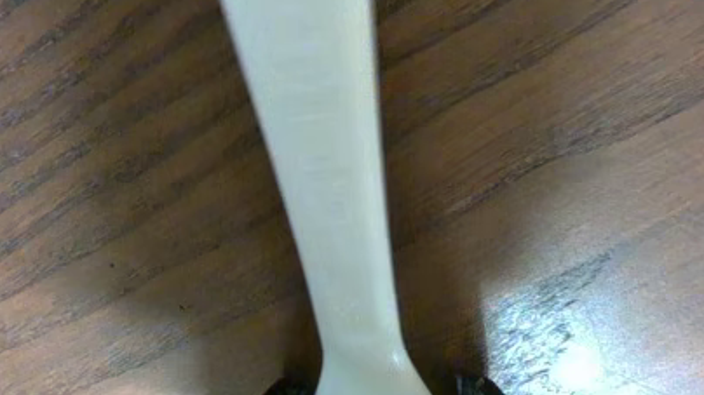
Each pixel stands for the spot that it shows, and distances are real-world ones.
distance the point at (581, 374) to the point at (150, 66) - 81 millimeters.
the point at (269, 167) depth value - 82 millimeters.
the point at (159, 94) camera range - 79 millimeters.
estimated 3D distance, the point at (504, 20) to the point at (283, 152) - 34 millimeters.
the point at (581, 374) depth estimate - 90 millimeters.
